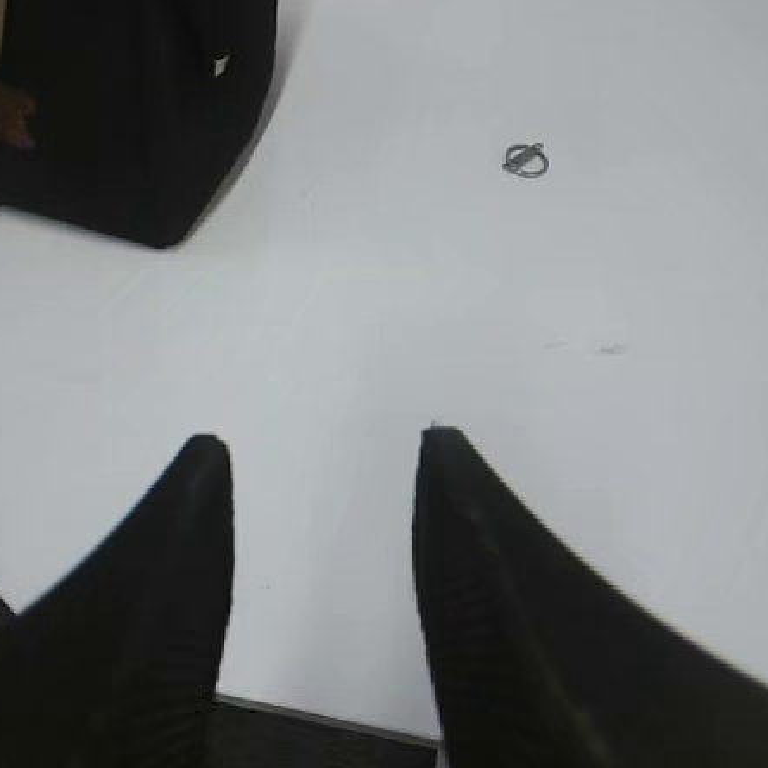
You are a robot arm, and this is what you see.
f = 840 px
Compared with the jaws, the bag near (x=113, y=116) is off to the left.
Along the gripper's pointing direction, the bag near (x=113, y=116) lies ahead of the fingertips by 27.1 centimetres.
